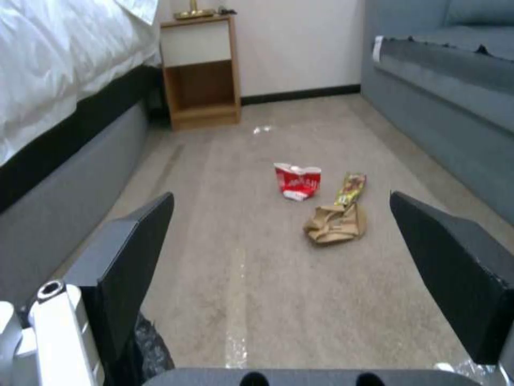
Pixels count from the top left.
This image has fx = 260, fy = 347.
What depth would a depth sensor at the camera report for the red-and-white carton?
88.7 centimetres
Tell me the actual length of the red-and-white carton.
14.6 centimetres
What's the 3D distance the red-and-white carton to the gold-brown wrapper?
17.7 centimetres
